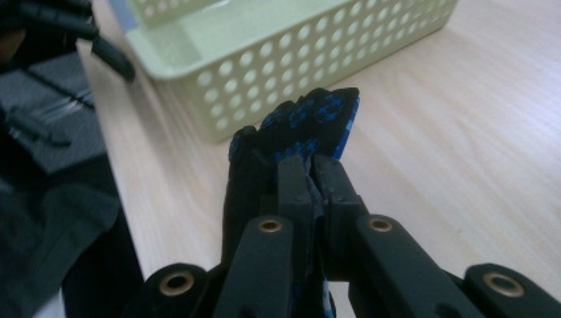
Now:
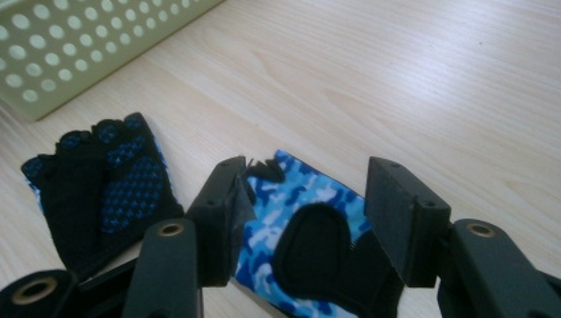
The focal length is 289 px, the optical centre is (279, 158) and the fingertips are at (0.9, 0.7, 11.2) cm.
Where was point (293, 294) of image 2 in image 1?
out of view
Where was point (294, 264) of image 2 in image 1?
out of view
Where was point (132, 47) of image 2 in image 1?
[320, 82]
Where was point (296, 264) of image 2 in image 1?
out of view
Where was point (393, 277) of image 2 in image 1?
out of view
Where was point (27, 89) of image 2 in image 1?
[222, 118]
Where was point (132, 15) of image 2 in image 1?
[336, 52]
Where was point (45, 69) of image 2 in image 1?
[243, 101]
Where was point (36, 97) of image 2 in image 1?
[225, 125]
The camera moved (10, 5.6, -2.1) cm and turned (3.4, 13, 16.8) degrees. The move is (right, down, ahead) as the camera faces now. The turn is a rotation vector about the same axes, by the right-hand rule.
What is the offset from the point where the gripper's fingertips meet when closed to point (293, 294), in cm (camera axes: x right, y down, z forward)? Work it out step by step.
In image 1: out of view, so can't triangulate
Estimated depth ≈ 14.3 cm
Right of the camera = (x - centre x) · depth / focal length = (293 - 279) · 14.3 / 289 = 0.7 cm
Down from the camera = (y - centre y) · depth / focal length = (294 - 158) · 14.3 / 289 = 6.7 cm
From the fingertips = (right, down, depth) - fingertips = (0.7, 6.7, 14.3) - (0.9, 0.7, 11.2) = (-0.2, 6.0, 3.1) cm
Between the fingers? no
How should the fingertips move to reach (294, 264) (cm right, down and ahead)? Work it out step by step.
In image 1: out of view, so can't triangulate
Estimated depth ≈ 15.5 cm
Right of the camera = (x - centre x) · depth / focal length = (294 - 279) · 15.5 / 289 = 0.8 cm
Down from the camera = (y - centre y) · depth / focal length = (264 - 158) · 15.5 / 289 = 5.7 cm
From the fingertips = (right, down, depth) - fingertips = (0.8, 5.7, 15.5) - (0.9, 0.7, 11.2) = (-0.1, 5.0, 4.3) cm
Between the fingers? no
